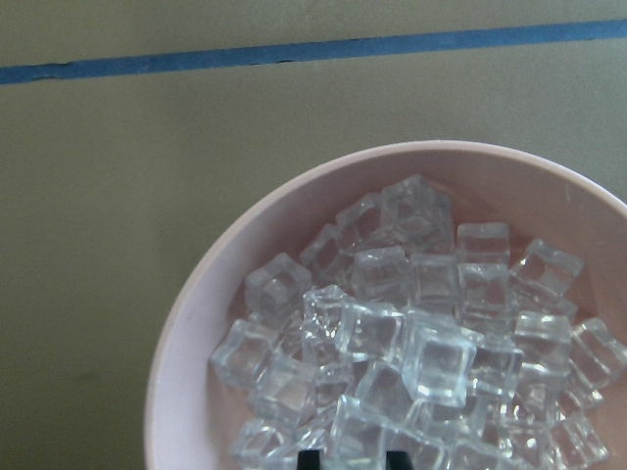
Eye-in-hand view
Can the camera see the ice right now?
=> yes
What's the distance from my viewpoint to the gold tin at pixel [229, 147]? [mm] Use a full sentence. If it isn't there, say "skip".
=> skip
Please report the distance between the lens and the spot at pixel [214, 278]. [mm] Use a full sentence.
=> The camera's distance to the spot at pixel [214, 278] comes out to 165 mm.
